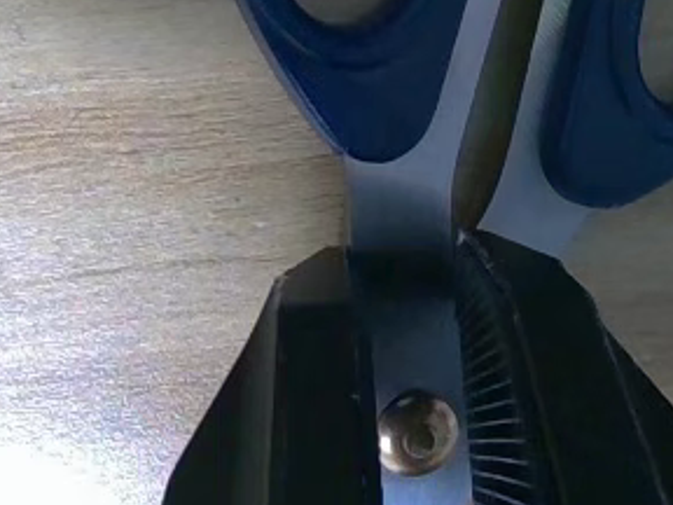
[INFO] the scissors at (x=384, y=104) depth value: 10.0 cm
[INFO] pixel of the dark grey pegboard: not in this picture
